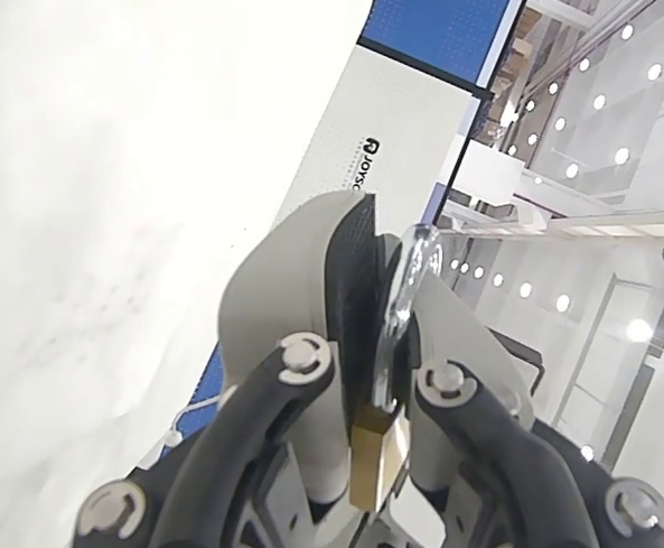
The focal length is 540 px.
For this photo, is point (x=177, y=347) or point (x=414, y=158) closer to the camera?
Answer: point (x=177, y=347)
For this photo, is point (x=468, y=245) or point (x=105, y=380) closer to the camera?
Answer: point (x=105, y=380)
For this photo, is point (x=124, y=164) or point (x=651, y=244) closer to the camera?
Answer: point (x=124, y=164)
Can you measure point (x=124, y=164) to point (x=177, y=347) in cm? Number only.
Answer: 29.5
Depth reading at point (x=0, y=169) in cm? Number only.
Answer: 16.2
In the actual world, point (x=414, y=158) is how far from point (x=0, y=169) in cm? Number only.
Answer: 327.1
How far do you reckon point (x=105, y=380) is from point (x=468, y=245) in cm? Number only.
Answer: 1087.8
